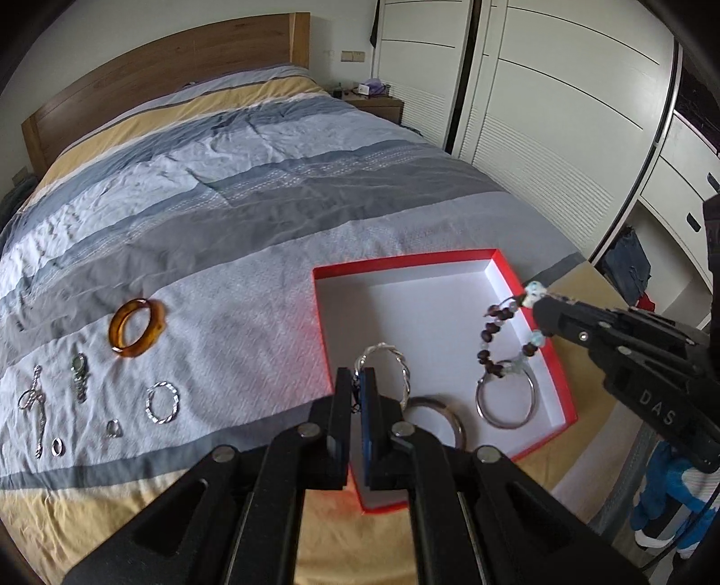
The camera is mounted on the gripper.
**What's the range from the camera to the red box at [450, 259]? (in millimetres) Format: JSON**
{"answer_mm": 278}

**Find which of the surface at [399, 212] and the surface at [371, 507] lies farther from the camera. Format: JSON**
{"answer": "surface at [399, 212]"}

**Can you measure the surface at [312, 362] to the red box at [450, 259]? (in millimetres) Format: JSON**
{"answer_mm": 173}

**Camera-wise, the surface at [451, 428] or the surface at [515, 162], which is closer? Format: JSON**
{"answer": "surface at [451, 428]"}

**dist the surface at [534, 412] to the surface at [238, 246]? (in millimetres) Format: JSON**
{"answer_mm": 375}

**I'm trying to tell which is farther from the camera, the surface at [534, 412] or the surface at [238, 246]. Format: JSON**
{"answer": "surface at [238, 246]"}

**camera to the surface at [312, 362] distance pls
(in millimetres) Format: JSON**
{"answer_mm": 234}

